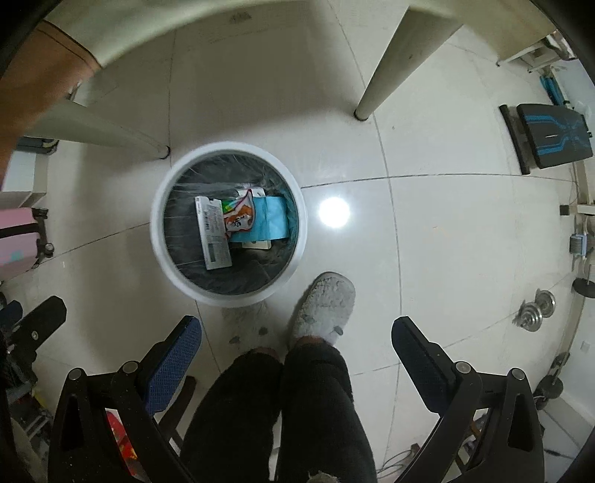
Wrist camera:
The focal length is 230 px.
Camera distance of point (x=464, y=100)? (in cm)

It's about 28.8 centimetres away.

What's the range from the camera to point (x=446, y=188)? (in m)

Point (x=446, y=188) sits about 0.328 metres away.

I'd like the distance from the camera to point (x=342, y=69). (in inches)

Maybe 11.5 inches.

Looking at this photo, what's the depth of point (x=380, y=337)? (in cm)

The camera is 37.3 centimetres from point (x=380, y=337).

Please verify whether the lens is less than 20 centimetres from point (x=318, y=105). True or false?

False

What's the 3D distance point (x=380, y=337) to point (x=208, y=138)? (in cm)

44.5 centimetres

